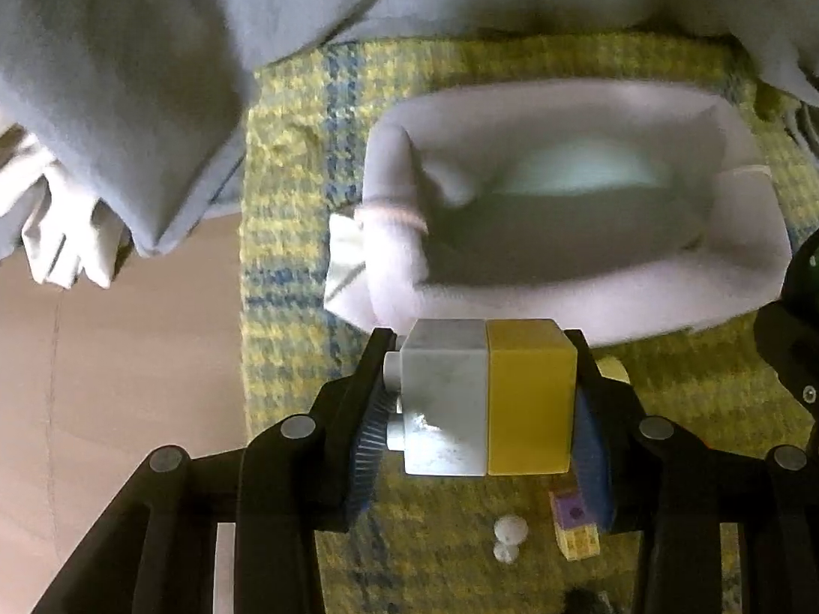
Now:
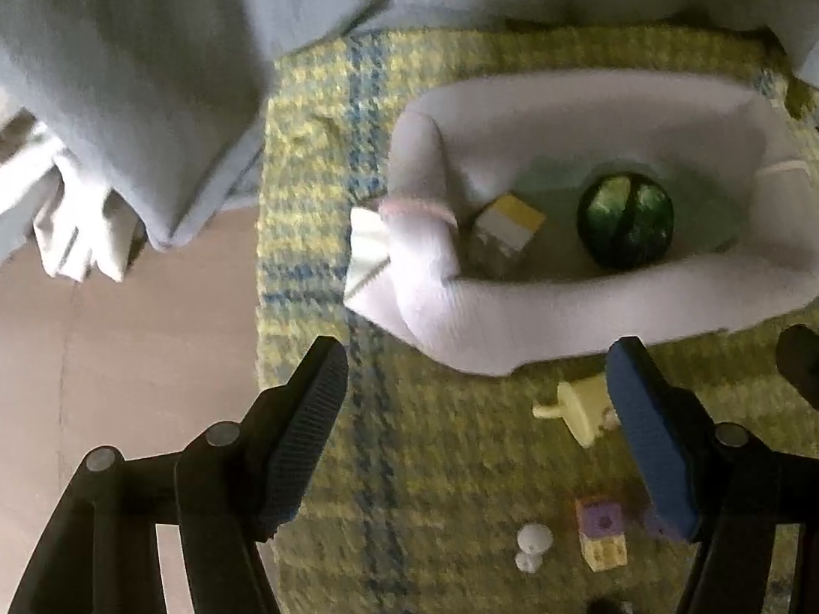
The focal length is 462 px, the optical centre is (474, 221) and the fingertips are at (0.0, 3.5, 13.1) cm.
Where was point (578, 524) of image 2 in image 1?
[552, 515]
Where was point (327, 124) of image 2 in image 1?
[305, 133]
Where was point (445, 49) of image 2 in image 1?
[419, 58]
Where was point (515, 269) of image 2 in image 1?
[486, 272]
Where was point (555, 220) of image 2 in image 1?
[525, 224]
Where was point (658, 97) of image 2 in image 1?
[626, 103]
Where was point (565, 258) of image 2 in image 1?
[535, 260]
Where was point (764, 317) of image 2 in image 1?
[729, 315]
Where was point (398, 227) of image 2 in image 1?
[372, 233]
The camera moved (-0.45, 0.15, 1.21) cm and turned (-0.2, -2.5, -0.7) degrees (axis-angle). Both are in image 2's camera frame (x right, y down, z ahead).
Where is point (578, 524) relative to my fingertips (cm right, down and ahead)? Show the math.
Match in image 1: (552, 515)
Lens distortion: too large to triangulate
Depth by eye ≈ 23.6 cm
Right of the camera ≈ 6.5 cm
Down from the camera ≈ 18.8 cm
From the fingertips = (right, down, depth) - fingertips = (6.5, 18.8, 23.6) - (0.0, 3.5, 13.1) = (6.5, 15.3, 10.5) cm
Would the fingertips close on that exact spot? no
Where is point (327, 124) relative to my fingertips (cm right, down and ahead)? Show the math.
Match in image 1: (305, 133)
Lens distortion: small
Without the rotation = (305, 133) rotated by (0.2, 2.5, 0.7) degrees = (328, 131)
Shift in y = 131 - 124 = 7 px, too small to triangulate
Depth by eye ≈ 32.9 cm
Right of the camera ≈ -11.0 cm
Down from the camera ≈ -7.2 cm
From the fingertips = (right, down, depth) - fingertips = (-11.0, -7.2, 32.9) - (0.0, 3.5, 13.1) = (-11.0, -10.7, 19.8) cm
Would the fingertips close on that exact spot? no
